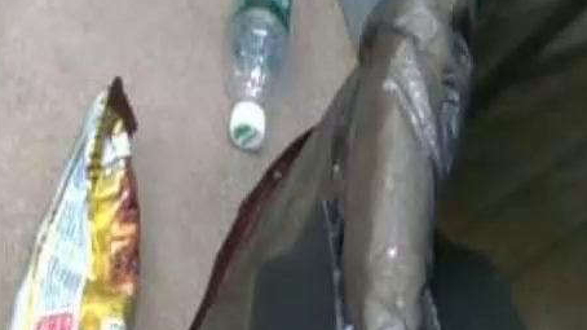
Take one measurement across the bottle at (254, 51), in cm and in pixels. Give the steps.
Actual span ~ 5.3 cm
Edge pixels: (229, 46), (283, 57)
Apparent span = sqrt((283 - 229)**2 + (57 - 46)**2) = 55 px
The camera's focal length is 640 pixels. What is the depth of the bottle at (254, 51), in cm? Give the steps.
Distance = focal length * actual span / apparent span = 640 * 5.3 / 55 = 61.7 cm
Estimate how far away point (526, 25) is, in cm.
20.1
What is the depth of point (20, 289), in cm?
40.3
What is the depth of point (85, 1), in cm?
55.6
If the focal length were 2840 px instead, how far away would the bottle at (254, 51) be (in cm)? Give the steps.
Distance = focal length * actual span / apparent span = 2840 * 5.3 / 55 = 273.7 cm
